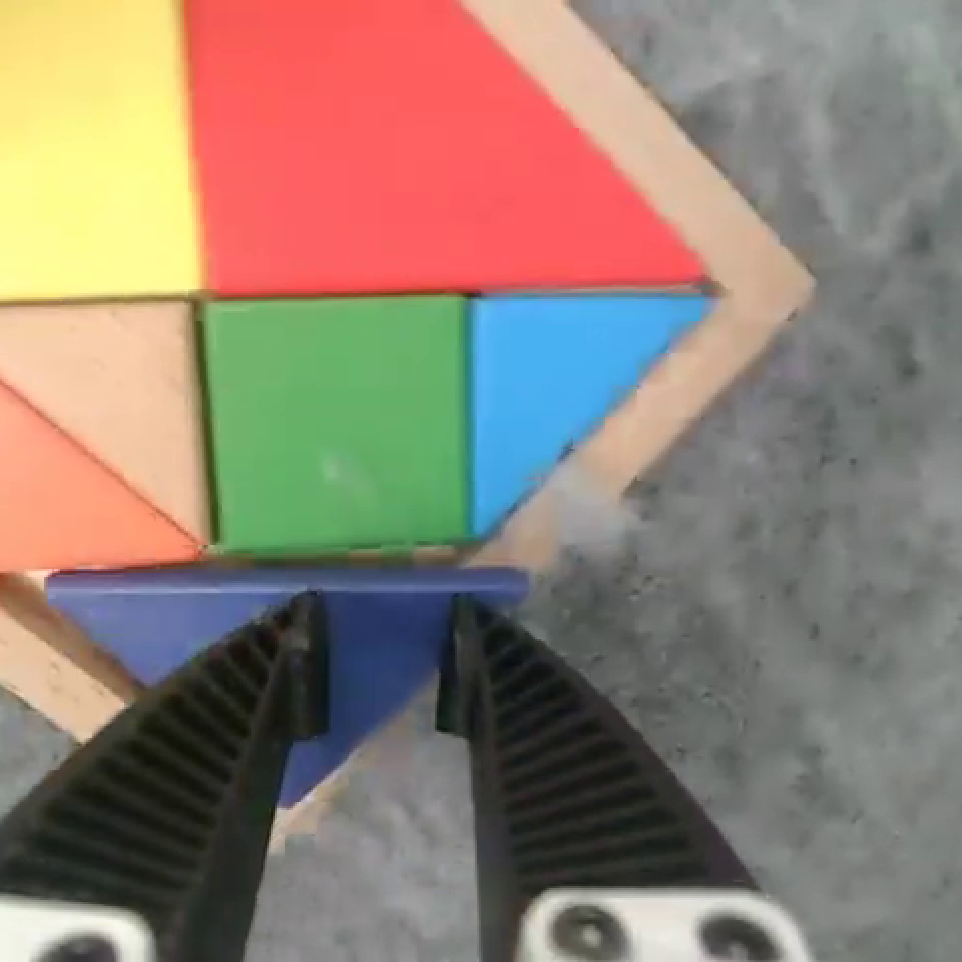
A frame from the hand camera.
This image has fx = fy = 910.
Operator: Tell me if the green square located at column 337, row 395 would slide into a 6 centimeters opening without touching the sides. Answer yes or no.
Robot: Yes
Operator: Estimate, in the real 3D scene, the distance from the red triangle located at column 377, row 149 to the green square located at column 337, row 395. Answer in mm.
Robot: 32 millimeters
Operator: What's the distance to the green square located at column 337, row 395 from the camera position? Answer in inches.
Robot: 4.9 inches
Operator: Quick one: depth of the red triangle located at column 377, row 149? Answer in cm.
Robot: 11.7 centimeters
